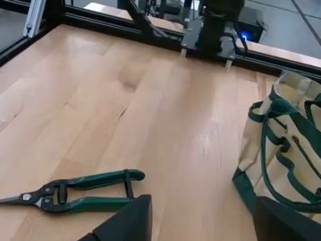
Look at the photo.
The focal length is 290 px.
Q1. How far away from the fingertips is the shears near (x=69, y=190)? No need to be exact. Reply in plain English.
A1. The shears near (x=69, y=190) lies roughly 26 cm from the fingertips.

